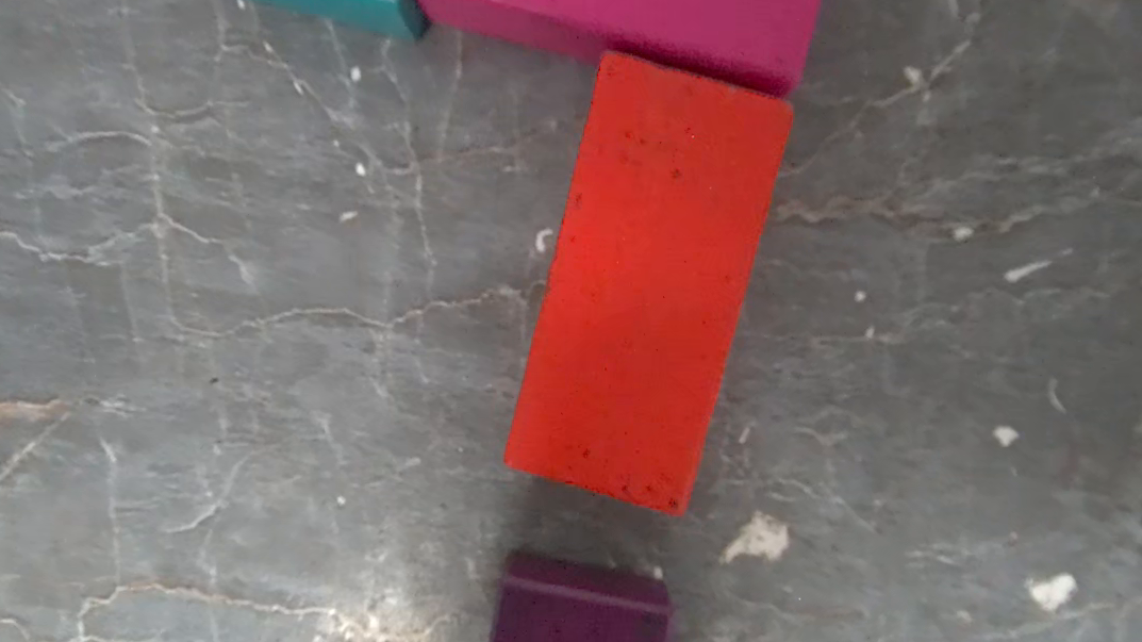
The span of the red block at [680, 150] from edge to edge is 1.1 inches.
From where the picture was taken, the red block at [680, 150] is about 4.2 inches away.
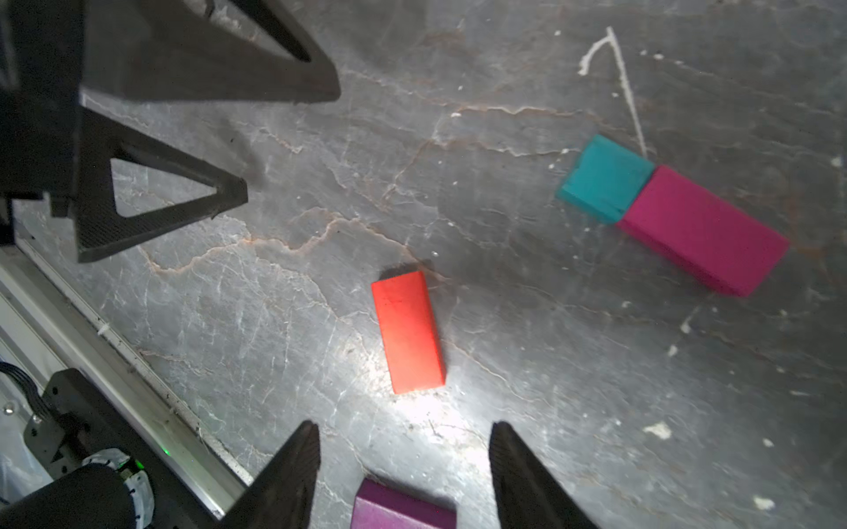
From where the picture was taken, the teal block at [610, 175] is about 5.7 inches away.
